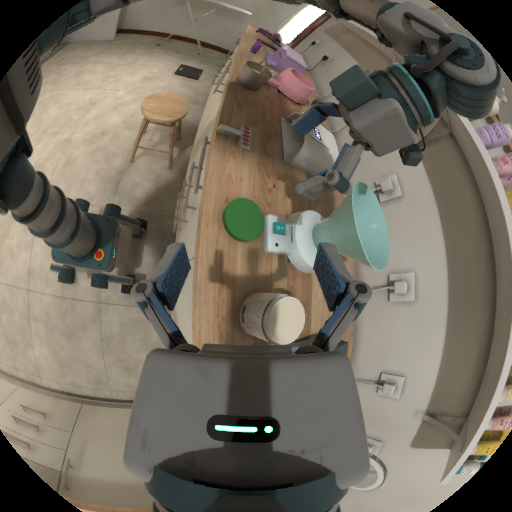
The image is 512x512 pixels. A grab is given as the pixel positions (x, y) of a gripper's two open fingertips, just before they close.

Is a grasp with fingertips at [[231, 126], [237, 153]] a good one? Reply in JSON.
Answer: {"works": true}

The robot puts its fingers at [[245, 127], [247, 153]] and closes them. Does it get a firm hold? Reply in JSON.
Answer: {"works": true}

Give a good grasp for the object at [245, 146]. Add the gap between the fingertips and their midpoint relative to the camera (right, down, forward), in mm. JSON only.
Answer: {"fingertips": [[232, 125], [256, 137]], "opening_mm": 69, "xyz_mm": [-28, -314, 397]}

